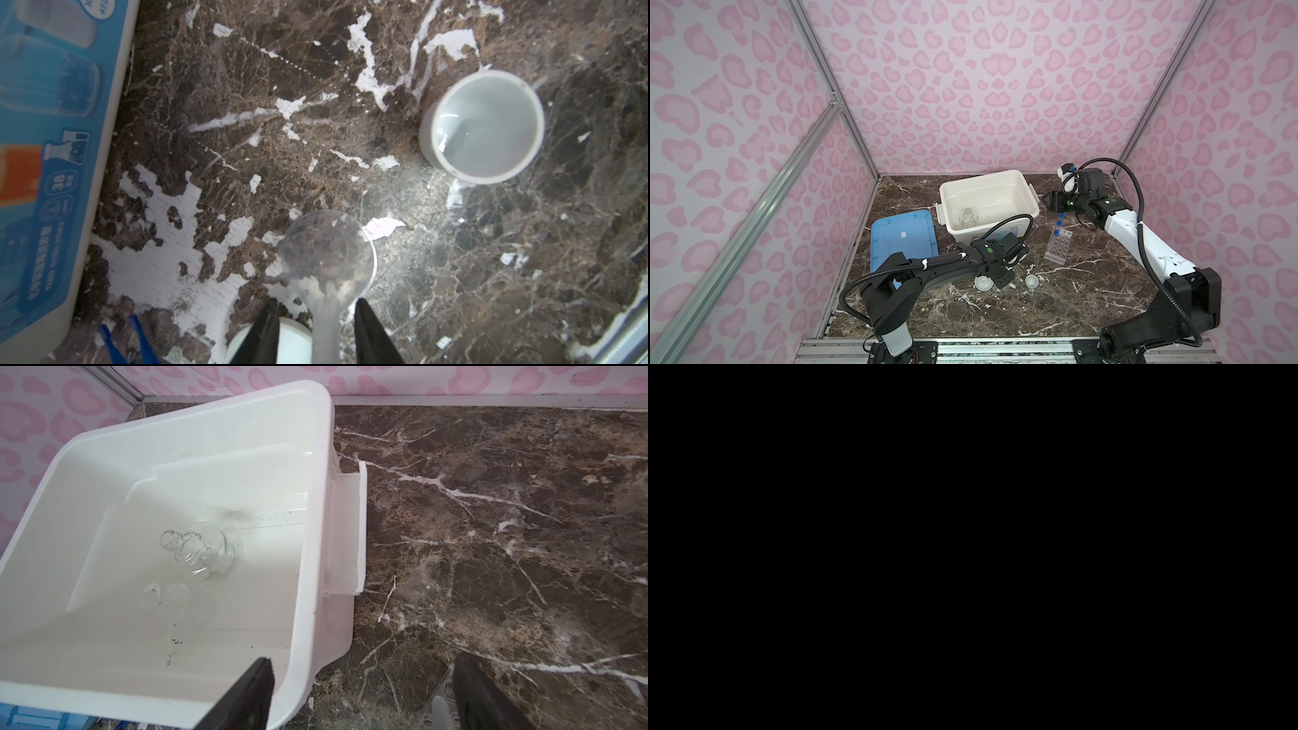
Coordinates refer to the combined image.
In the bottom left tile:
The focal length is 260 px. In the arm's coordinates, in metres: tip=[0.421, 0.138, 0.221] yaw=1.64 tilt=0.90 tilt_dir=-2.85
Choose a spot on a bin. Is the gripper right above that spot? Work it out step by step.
Bin: pixel (318, 455)
Where the gripper would land: (408, 653)
Error right in the image ≈ -0.038 m
Error up in the image ≈ 0.126 m
Image right, in the arm's axes = (cos(yaw), sin(yaw)) = (cos(1.64), sin(1.64)) = (-0.069, 0.998)
Image up, in the arm's axes = (-sin(yaw), cos(yaw)) = (-0.998, -0.069)
Move = error right × image right + error up × image up = -0.038 × (-0.069, 0.998) + 0.126 × (-0.998, -0.069) = (-0.123, -0.047) m
Goal = tip + move = (0.421, 0.138) + (-0.123, -0.047) = (0.298, 0.091) m
Distance to move = √((-0.123)² + (-0.047)²) = 0.132 m
Lined up (within 0.02 m)? 0.132 ≥ 0.02, so no
